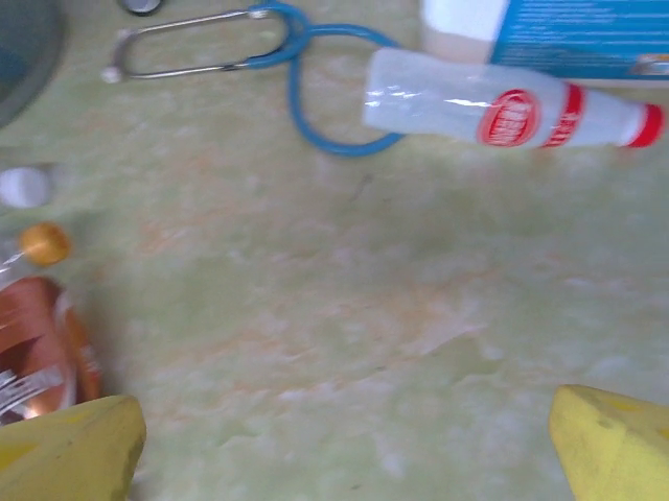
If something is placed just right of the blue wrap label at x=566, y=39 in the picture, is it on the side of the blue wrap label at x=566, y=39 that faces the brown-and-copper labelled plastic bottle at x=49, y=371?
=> no
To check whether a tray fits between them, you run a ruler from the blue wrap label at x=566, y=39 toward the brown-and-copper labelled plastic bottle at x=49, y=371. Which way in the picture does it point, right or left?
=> left
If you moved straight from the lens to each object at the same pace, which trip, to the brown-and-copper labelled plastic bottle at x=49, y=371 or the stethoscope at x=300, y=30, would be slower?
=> the stethoscope
